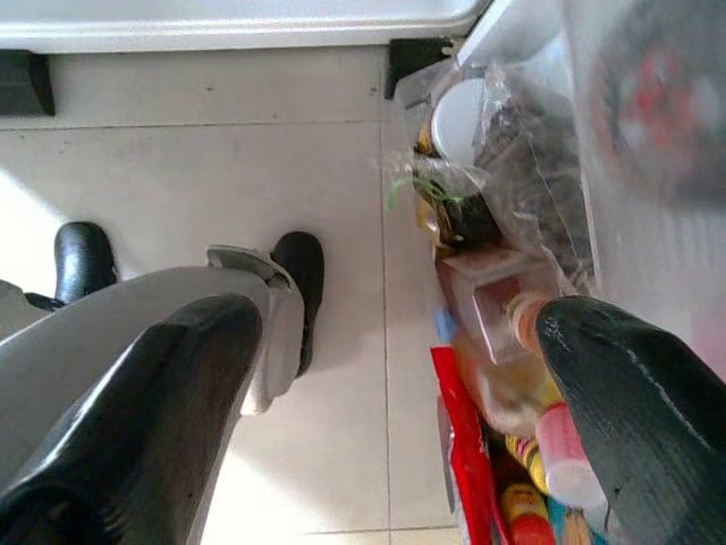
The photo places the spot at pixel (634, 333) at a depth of 74 millimetres.
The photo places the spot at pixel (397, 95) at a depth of 575 millimetres.
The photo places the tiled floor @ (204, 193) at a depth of 609 millimetres.
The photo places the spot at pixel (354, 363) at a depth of 650 millimetres.
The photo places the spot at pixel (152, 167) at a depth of 603 millimetres.
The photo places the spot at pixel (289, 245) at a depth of 596 millimetres.
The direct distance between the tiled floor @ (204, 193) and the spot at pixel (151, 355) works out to 579 millimetres.
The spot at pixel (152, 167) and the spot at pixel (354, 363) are 387 millimetres apart.
